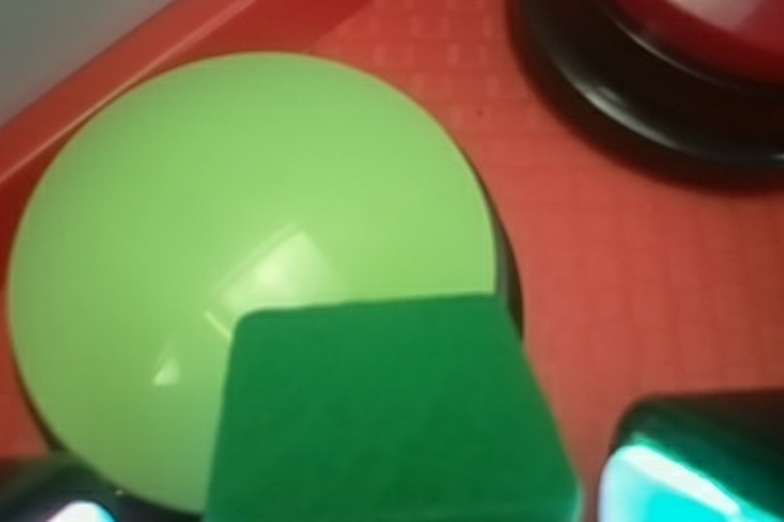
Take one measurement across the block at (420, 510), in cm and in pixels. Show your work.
Actual size ≈ 3.0 cm
Edges: (208, 510), (581, 510)
Size in pixels = 581 - 208 = 373 px
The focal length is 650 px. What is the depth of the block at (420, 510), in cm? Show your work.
Depth = focal length × actual size / size in pixels = 650 × 3.0 / 373 = 5.2 cm
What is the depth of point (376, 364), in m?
0.063
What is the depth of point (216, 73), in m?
0.103
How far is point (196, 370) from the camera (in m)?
0.086
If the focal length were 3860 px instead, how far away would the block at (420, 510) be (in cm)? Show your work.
Depth = focal length × actual size / size in pixels = 3860 × 3.0 / 373 = 31.0 cm
